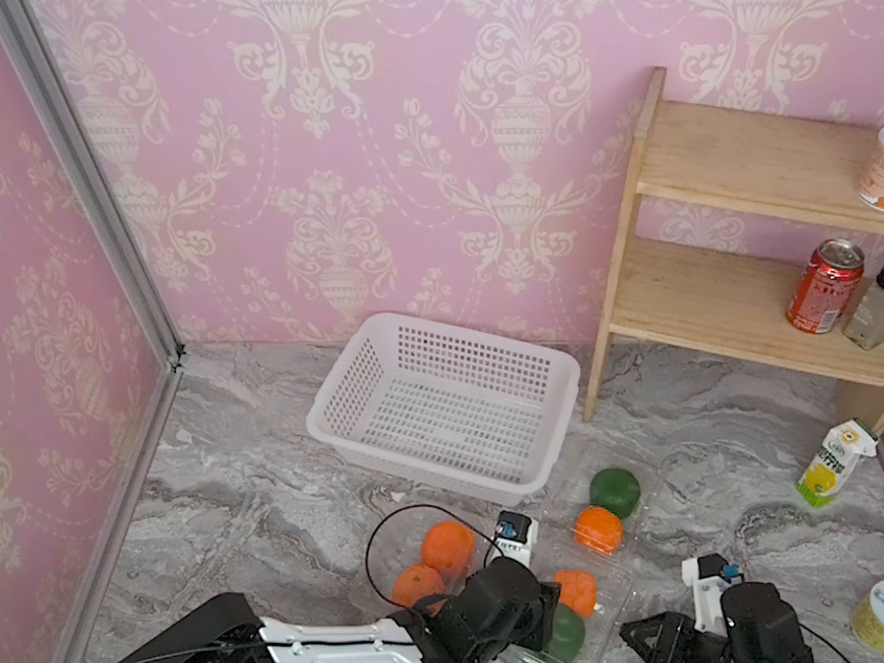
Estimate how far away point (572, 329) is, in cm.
123.7
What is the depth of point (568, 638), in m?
0.844
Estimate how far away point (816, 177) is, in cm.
80.0
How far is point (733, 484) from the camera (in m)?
1.054
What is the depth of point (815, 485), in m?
1.006
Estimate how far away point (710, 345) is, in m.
0.938
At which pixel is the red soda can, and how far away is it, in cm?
(829, 280), 87.3 cm
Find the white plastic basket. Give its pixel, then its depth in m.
(425, 398), 1.147 m
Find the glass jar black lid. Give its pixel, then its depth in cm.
(871, 324), 90.1 cm
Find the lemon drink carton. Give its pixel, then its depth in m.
(850, 442), 0.935 m
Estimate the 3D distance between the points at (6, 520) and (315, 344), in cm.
54.4
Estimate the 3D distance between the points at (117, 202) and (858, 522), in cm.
116.5
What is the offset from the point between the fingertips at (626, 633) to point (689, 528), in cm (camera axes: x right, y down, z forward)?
11.8, -10.5, 13.9
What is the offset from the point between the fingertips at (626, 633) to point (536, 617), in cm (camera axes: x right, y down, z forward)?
-12.5, -7.1, -18.0
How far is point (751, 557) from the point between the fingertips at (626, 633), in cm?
23.8
